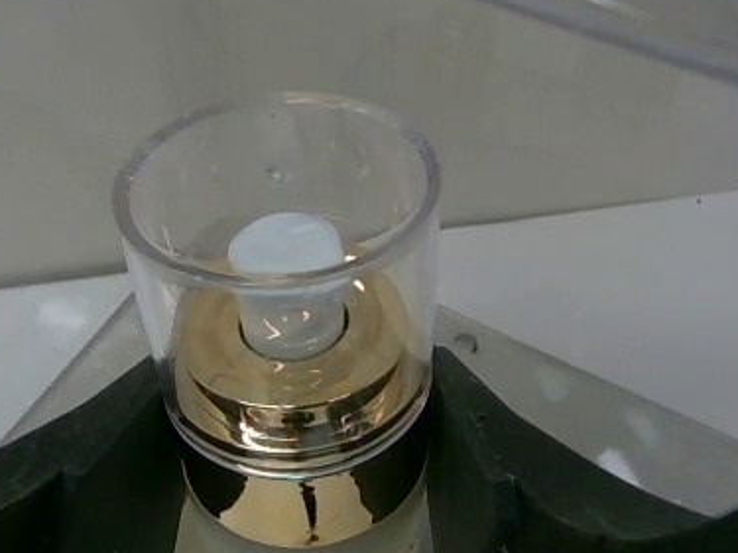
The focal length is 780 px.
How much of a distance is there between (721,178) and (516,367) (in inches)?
14.30

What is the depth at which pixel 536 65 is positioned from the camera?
0.449m

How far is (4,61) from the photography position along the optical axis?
0.368 meters

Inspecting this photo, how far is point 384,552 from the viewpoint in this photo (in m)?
0.134

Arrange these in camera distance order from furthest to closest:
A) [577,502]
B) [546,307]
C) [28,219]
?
1. [546,307]
2. [28,219]
3. [577,502]

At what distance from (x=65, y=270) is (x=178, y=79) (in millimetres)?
168

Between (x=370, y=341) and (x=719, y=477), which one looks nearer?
(x=370, y=341)

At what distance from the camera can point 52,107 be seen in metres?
0.394

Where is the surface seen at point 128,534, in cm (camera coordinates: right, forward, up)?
(-3.2, 10.0, -3.4)

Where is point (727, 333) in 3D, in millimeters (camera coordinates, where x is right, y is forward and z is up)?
(230, 506, -37)

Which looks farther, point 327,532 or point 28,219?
point 28,219

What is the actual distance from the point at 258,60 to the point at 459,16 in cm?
10.9

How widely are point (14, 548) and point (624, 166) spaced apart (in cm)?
52.8

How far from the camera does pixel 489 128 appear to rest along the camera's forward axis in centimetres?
48.2

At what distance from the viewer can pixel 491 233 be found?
1.802 feet

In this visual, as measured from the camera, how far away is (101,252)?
0.489 meters

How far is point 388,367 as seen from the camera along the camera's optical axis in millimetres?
116

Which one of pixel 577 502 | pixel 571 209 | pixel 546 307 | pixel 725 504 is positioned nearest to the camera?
pixel 577 502

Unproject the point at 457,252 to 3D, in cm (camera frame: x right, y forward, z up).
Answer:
(6.0, 53.5, 1.6)

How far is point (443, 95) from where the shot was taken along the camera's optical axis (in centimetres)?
45.1

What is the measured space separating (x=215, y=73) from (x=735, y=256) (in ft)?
1.245

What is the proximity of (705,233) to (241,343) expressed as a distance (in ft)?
1.705

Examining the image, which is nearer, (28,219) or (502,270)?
(28,219)
